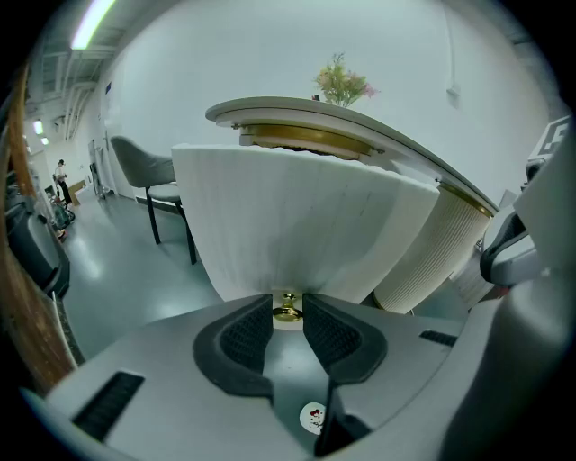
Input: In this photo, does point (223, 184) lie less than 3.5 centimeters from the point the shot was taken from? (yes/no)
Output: no
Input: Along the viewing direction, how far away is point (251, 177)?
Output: around 7.2 centimeters
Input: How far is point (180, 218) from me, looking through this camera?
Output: around 116.6 centimeters
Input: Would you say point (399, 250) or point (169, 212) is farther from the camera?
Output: point (169, 212)
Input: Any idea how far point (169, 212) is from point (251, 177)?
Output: around 170.8 centimeters
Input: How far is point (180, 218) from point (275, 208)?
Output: around 152.1 centimeters
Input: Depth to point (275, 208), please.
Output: around 7.9 centimeters
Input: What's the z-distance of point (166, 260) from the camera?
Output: around 76.2 centimeters
